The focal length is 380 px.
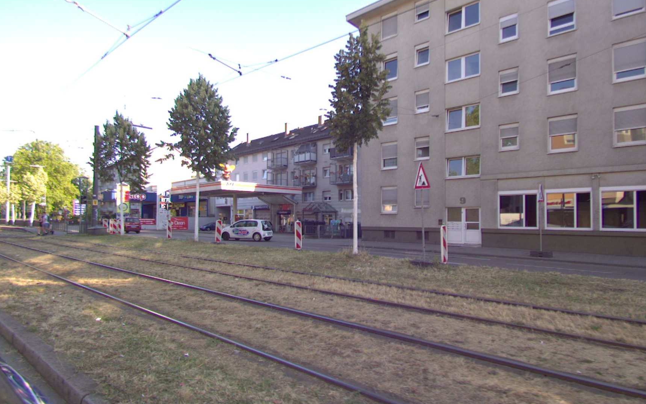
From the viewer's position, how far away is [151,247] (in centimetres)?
1934

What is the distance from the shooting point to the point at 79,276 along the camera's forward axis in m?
9.91

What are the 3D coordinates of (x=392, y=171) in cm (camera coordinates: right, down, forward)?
(426, -181, 2301)

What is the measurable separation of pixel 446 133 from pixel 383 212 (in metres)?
5.96

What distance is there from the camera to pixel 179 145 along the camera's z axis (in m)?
18.0

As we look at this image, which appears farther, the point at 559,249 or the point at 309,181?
the point at 309,181

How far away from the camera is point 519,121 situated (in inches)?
722

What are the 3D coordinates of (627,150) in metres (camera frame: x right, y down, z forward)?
(12.75, -2.10, 15.49)

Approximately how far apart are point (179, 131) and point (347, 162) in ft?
93.2

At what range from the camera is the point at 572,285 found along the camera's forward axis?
310 inches

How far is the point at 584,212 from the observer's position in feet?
67.8

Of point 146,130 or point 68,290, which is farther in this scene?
point 146,130

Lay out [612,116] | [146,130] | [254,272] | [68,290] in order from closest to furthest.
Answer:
[68,290] < [254,272] < [612,116] < [146,130]

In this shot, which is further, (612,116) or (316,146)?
(316,146)

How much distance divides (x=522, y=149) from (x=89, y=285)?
60.2 feet

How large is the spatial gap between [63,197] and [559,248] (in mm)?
90979

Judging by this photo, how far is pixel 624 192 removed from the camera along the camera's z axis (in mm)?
15629

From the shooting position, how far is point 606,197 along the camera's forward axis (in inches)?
631

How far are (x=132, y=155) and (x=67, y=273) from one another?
15832 millimetres

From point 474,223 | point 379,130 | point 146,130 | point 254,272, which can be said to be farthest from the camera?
point 146,130

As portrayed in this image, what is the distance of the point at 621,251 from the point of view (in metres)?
15.5

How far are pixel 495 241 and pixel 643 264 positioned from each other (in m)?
6.28

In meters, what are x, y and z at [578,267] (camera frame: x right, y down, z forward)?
(9.09, 2.27, 13.17)
